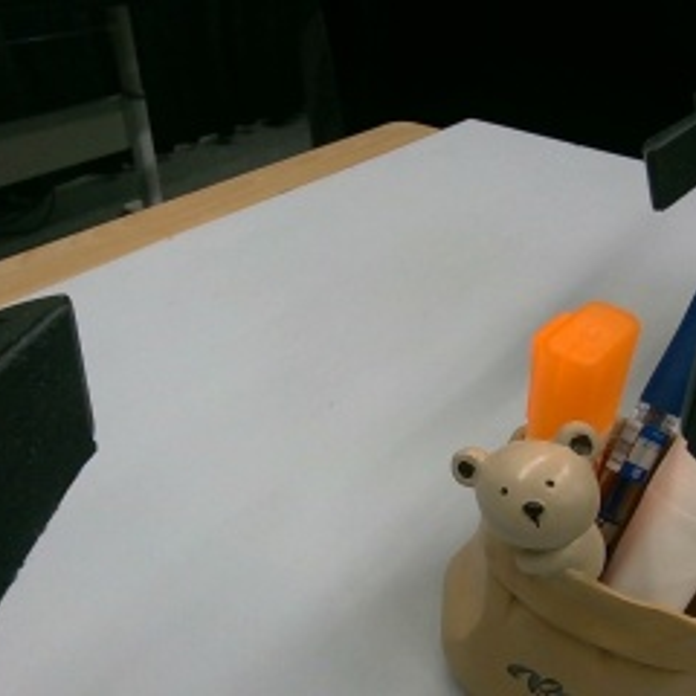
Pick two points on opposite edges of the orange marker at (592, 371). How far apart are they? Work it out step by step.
True size: about 2.3 cm
Edges: (533, 368), (625, 374)
Size in pixels = sqrt((625 - 533)^2 + (374 - 368)^2) = 92 px
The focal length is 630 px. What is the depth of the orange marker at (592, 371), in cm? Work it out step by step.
Distance from the camera = focal length * true size / size in pixels = 630 * 2.3 / 92 = 15.8 cm
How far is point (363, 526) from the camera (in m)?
0.255
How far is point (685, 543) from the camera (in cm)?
16.4
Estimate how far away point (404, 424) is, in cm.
30.4
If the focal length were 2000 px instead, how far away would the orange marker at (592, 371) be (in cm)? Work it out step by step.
Distance from the camera = focal length * true size / size in pixels = 2000 * 2.3 / 92 = 50.0 cm
